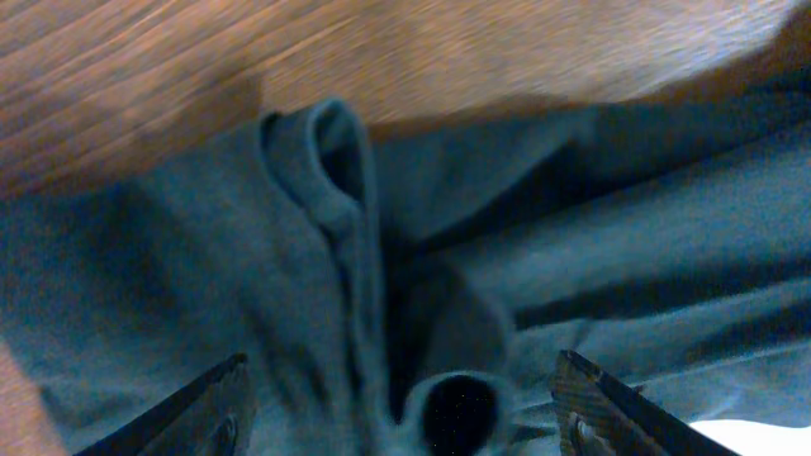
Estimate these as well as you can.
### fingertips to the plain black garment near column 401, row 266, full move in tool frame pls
0in left, 0in up, 2in forward

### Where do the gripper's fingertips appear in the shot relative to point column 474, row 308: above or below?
below

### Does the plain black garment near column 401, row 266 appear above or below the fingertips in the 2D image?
above

